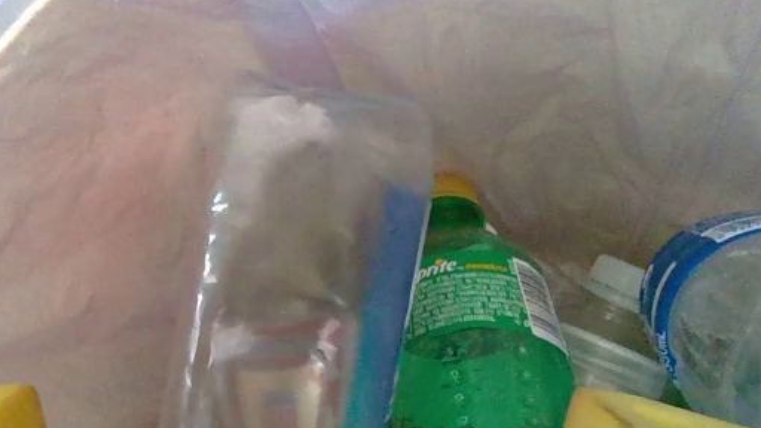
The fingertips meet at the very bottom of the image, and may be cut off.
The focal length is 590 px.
* **sideways and up-down end effector shift to the pink liner at (x=91, y=192):** 5.2 cm to the left; 1.1 cm up
* **hand lateral shift for the green bottle at (x=477, y=400):** 4.7 cm to the right
* **gripper advance needed to reach the green bottle at (x=477, y=400):** 4.8 cm
* **the pink liner at (x=91, y=192) forward distance from tips along the approach axis:** 5.9 cm
